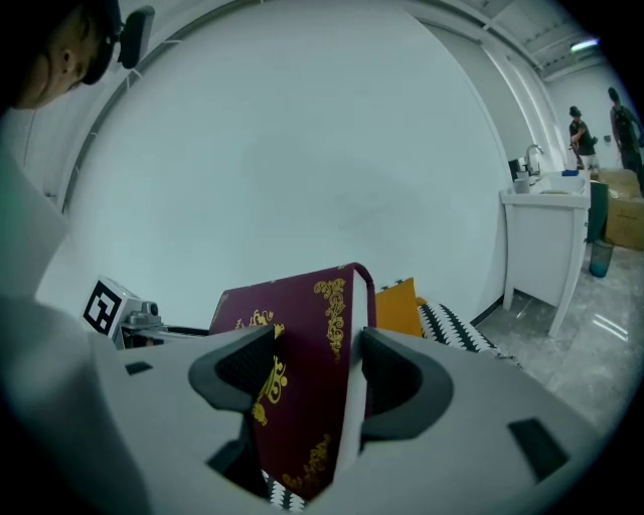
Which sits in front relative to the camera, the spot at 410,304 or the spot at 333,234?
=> the spot at 410,304
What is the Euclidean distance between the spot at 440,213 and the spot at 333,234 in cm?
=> roughly 49.3 cm
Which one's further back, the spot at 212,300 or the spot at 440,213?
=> the spot at 212,300
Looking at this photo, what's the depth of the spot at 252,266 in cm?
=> roughly 61.0 cm
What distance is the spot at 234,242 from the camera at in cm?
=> roughly 58.8 cm
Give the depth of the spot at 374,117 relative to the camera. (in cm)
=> roughly 47.0 cm
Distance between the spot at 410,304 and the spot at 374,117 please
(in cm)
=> roughly 72.1 cm
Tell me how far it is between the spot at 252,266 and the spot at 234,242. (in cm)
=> roughly 12.2 cm
